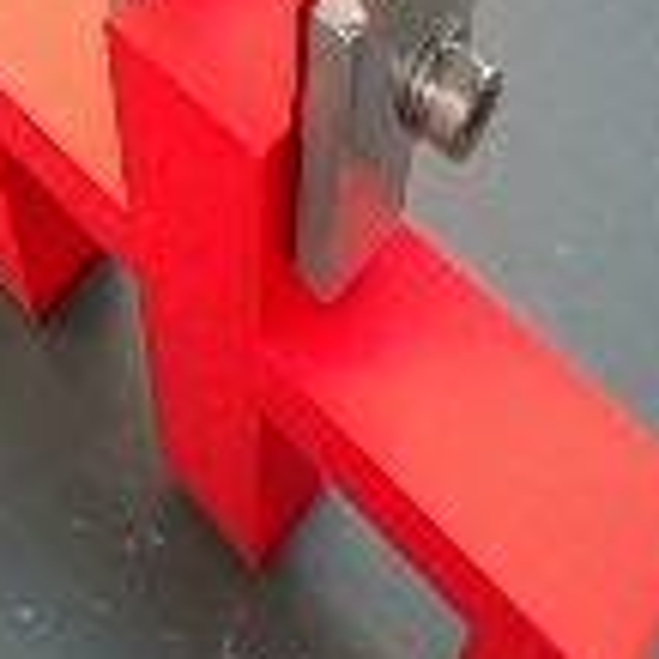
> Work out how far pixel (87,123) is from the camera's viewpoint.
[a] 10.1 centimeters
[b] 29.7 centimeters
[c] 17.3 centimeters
[c] 17.3 centimeters
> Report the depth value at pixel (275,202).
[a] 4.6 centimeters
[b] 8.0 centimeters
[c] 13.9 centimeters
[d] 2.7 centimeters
[c] 13.9 centimeters
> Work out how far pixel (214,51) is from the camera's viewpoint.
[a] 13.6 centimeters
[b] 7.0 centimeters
[a] 13.6 centimeters
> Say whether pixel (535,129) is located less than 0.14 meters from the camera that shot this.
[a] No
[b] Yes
[a] No
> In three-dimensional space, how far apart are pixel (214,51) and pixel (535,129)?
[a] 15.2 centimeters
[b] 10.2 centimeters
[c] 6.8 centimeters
[a] 15.2 centimeters
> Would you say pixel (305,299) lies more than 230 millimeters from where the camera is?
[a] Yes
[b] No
[b] No
